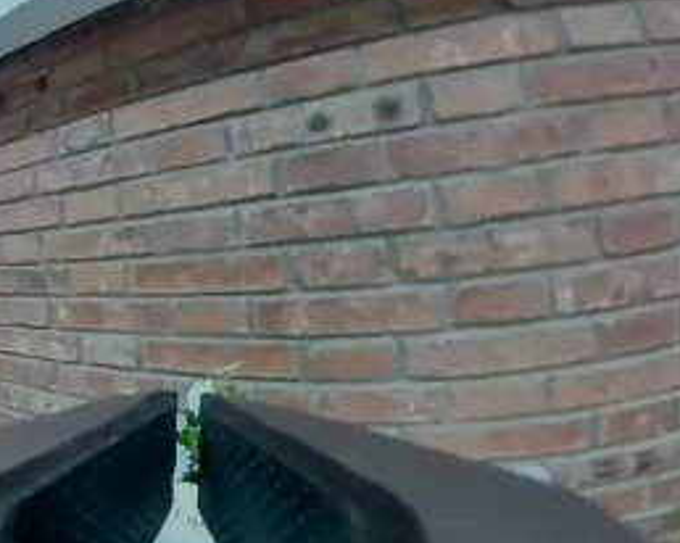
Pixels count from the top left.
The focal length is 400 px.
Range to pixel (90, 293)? 0.533 m from the camera.
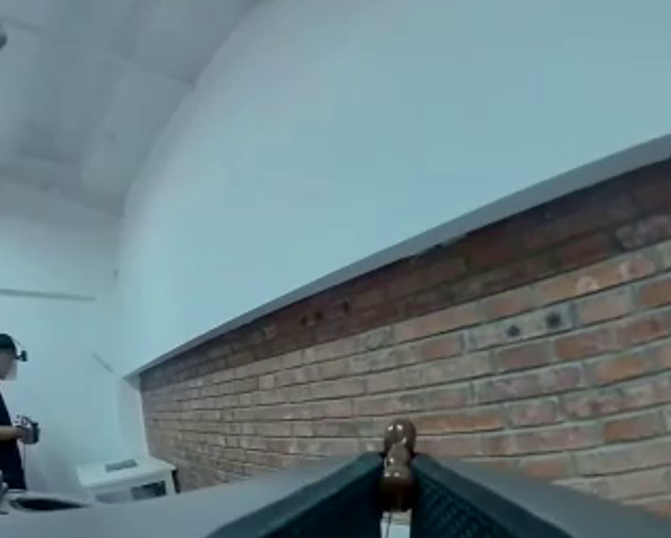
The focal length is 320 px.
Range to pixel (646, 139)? 0.340 m from the camera.
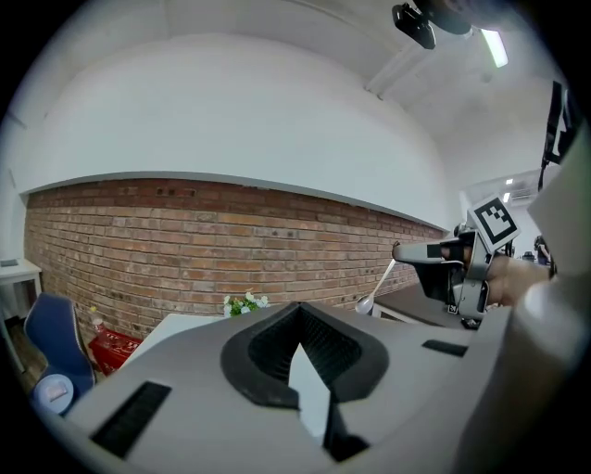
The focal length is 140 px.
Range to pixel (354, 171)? 0.759 m from the camera.
